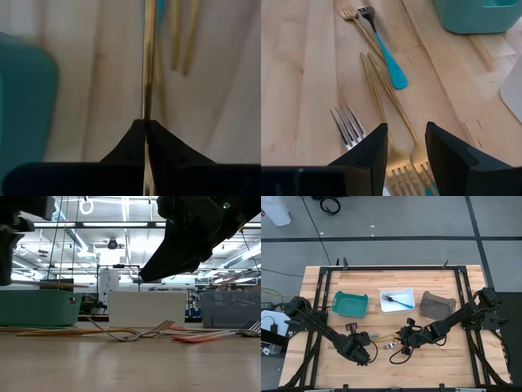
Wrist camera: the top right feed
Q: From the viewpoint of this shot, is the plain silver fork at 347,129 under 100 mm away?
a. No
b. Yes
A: a.
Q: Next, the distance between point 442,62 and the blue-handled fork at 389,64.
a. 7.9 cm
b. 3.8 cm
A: a.
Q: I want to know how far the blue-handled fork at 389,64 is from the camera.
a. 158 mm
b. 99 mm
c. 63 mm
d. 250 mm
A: d.
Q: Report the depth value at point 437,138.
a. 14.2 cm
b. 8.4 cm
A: b.
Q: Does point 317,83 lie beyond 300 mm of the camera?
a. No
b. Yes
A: a.
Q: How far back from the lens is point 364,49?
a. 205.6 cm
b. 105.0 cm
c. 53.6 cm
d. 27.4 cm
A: d.
